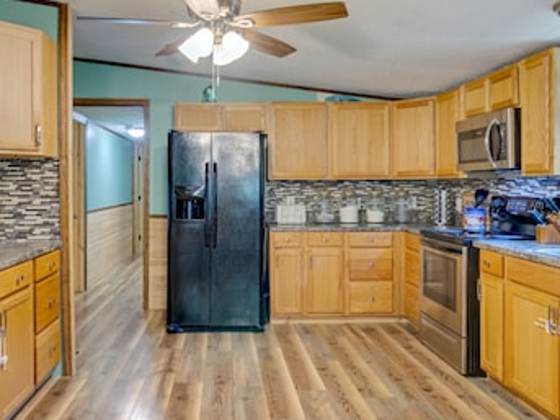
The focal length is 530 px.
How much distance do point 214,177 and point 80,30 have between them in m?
1.57

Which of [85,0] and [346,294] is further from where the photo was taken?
[346,294]

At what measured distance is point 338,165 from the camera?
16.9 feet

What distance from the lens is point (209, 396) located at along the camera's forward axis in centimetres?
308

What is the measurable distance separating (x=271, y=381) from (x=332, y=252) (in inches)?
67.8

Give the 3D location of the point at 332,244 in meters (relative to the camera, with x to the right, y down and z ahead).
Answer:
(0.46, 0.31, 4.84)

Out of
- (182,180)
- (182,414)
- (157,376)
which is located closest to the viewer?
(182,414)

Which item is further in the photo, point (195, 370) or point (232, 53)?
point (195, 370)

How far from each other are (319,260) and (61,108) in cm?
256

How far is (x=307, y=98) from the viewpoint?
5400mm

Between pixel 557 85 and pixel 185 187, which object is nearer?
pixel 557 85

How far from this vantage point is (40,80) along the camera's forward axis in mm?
3084

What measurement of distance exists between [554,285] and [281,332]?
93.5 inches

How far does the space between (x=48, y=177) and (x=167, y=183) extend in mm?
1624

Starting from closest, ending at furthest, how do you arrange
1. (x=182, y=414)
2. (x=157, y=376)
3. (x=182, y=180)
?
1. (x=182, y=414)
2. (x=157, y=376)
3. (x=182, y=180)

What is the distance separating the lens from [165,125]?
5273 mm

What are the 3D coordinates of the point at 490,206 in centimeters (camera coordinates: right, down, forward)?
(158, -2, 417)

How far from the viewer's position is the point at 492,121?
3967mm

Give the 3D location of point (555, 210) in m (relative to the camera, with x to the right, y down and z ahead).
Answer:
(1.83, 0.01, 3.73)

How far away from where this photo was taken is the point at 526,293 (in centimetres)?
299

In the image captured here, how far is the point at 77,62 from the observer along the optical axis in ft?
16.8

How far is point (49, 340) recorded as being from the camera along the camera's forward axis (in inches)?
122

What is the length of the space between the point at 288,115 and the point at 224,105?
2.02 ft
